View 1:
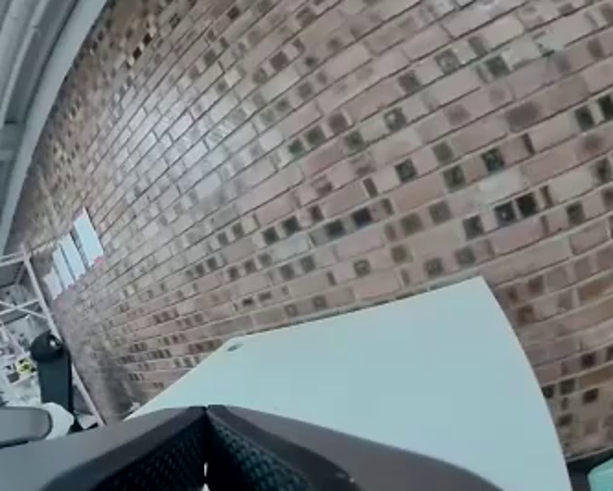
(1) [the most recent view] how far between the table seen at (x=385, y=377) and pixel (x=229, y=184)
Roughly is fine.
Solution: 70 centimetres
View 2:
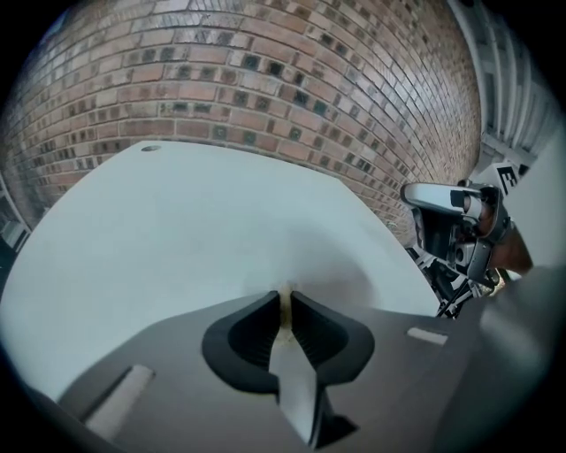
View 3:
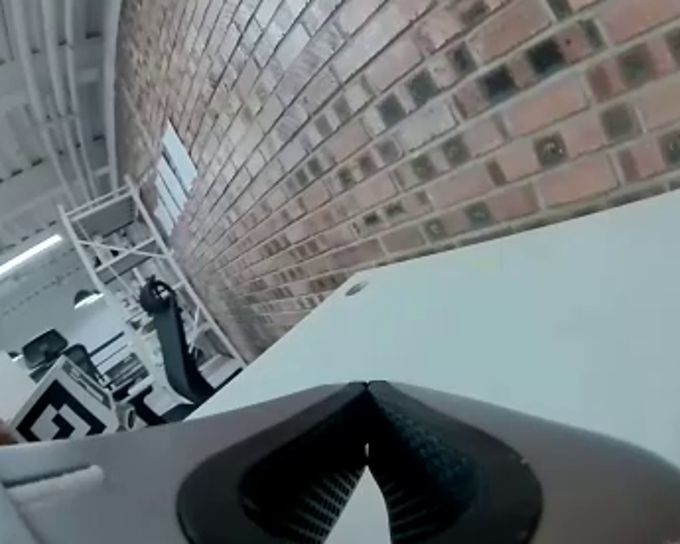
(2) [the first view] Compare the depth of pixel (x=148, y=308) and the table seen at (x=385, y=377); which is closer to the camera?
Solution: the table seen at (x=385, y=377)
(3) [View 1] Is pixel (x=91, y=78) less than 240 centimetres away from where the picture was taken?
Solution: yes
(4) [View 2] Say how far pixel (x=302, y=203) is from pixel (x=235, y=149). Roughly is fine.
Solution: 33 centimetres
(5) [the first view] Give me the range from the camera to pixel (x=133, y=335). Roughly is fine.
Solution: 125 centimetres
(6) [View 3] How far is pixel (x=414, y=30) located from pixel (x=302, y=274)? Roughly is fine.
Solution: 79 centimetres
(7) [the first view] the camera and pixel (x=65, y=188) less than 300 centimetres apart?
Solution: yes
